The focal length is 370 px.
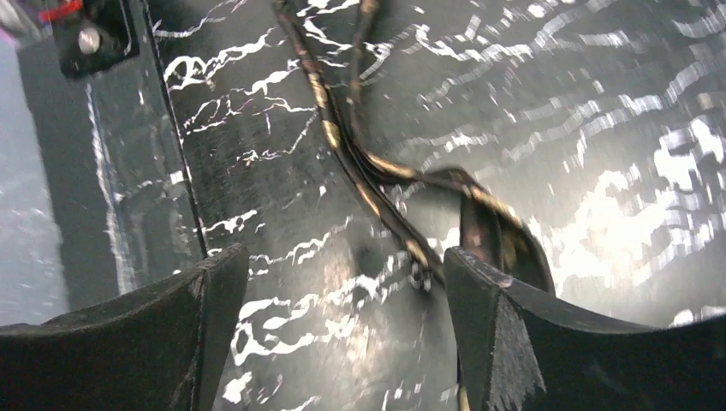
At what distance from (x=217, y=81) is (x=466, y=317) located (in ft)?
0.87

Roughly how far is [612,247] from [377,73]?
0.20 metres

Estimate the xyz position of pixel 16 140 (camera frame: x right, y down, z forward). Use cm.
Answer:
(-30.1, -5.9, 31.9)

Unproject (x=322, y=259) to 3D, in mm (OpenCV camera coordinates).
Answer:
(-29, 35, 261)

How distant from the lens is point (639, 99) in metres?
0.24

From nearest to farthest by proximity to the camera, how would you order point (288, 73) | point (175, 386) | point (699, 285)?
point (175, 386) < point (699, 285) < point (288, 73)

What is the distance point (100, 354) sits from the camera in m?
0.07

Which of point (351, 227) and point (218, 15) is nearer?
point (351, 227)

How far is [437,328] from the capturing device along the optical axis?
24.3 centimetres

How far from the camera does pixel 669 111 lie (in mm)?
236

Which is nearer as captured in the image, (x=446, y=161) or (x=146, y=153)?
(x=446, y=161)

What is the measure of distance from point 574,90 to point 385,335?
20.8 cm

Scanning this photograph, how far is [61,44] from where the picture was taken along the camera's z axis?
12.65 inches

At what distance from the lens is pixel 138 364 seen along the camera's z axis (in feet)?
0.25

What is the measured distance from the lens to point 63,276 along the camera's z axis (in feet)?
0.96

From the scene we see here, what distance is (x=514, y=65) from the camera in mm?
256

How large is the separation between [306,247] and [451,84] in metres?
0.15
